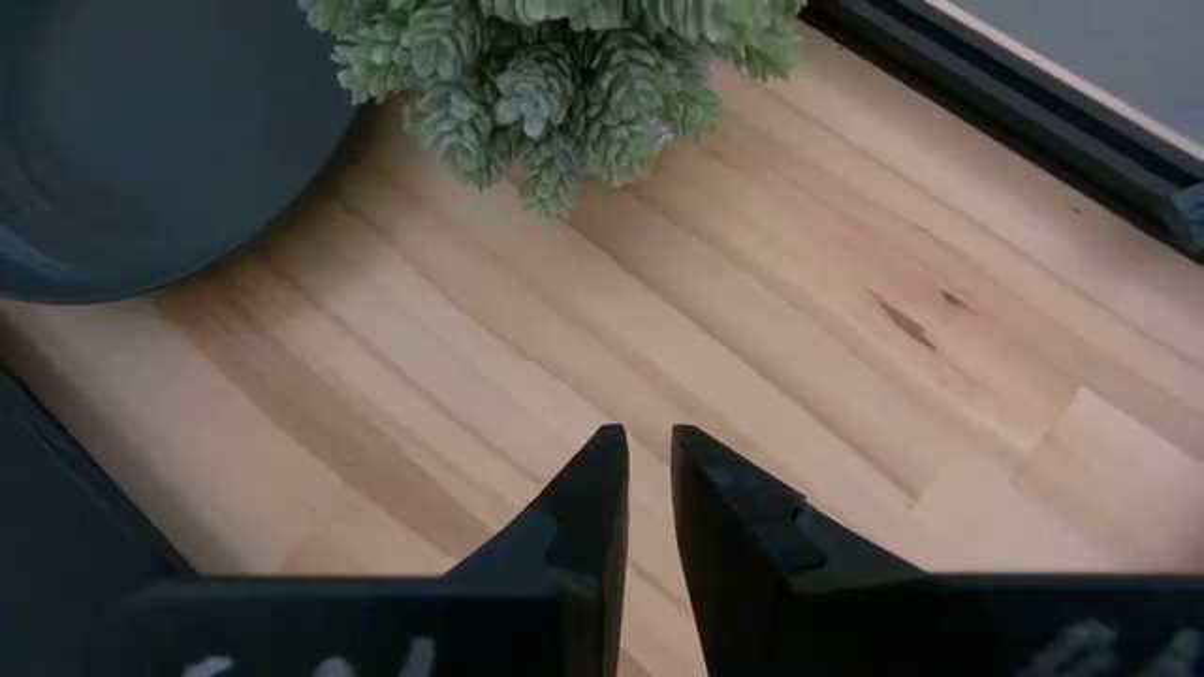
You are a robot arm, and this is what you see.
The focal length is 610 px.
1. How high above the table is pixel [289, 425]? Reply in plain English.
Relative to the table, the height of pixel [289, 425] is 0.0 cm.
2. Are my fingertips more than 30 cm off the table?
No
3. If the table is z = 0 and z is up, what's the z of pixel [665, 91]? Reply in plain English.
Measured up from the table, pixel [665, 91] is at 9.1 cm.
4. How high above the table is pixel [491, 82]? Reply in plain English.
Measured up from the table, pixel [491, 82] is at 10.1 cm.
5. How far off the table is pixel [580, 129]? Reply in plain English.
Pixel [580, 129] is 8.7 cm above the table.
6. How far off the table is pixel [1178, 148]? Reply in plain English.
Pixel [1178, 148] is 1.5 cm above the table.
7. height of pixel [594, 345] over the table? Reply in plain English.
Pixel [594, 345] is 0.0 cm above the table.
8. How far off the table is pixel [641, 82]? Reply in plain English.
Pixel [641, 82] is 9.8 cm above the table.
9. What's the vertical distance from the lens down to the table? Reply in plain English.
The lens's height over the table is 25.1 cm.
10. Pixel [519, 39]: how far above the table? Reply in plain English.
Relative to the table, the height of pixel [519, 39] is 10.3 cm.
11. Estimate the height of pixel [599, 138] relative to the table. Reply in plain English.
Relative to the table, the height of pixel [599, 138] is 8.8 cm.
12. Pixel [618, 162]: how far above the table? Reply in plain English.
Measured up from the table, pixel [618, 162] is at 8.5 cm.
